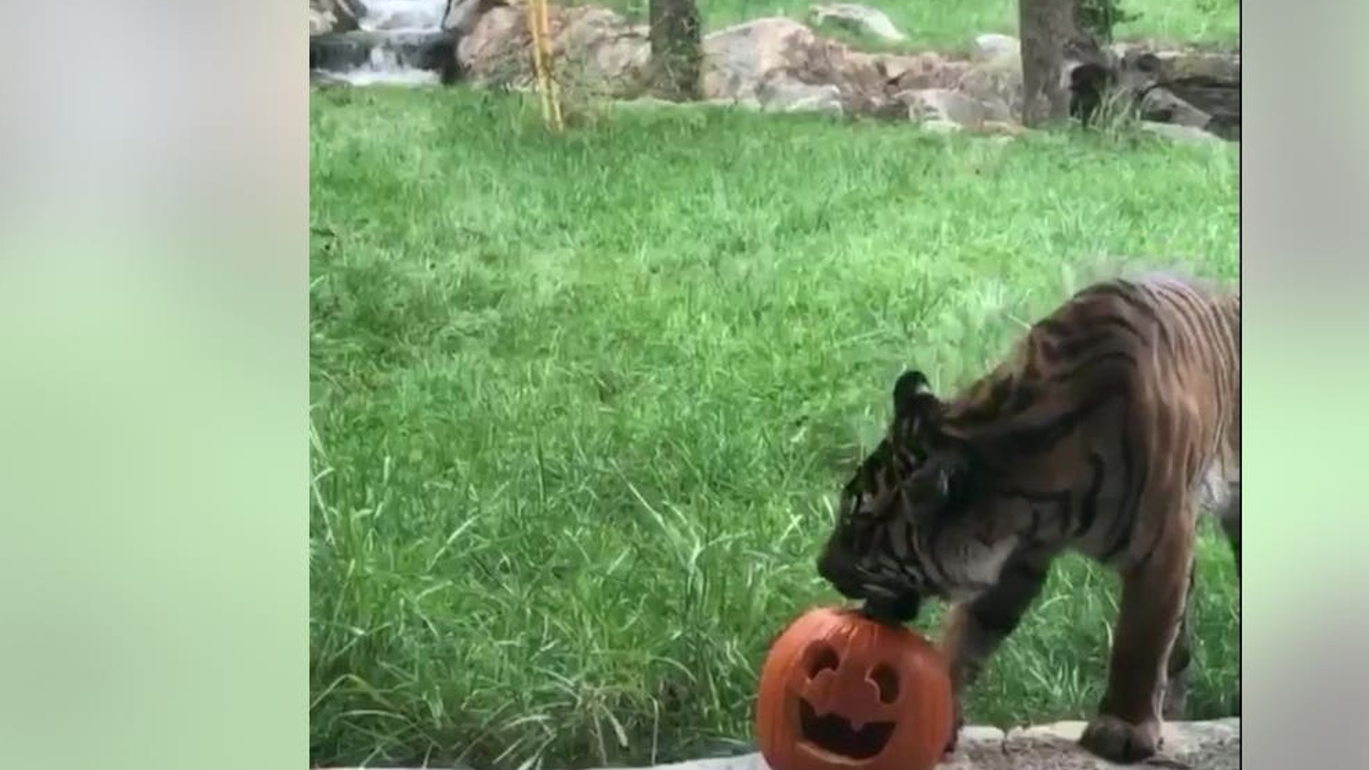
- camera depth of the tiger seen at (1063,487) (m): 3.75
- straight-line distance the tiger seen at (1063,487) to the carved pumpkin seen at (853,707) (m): 0.48
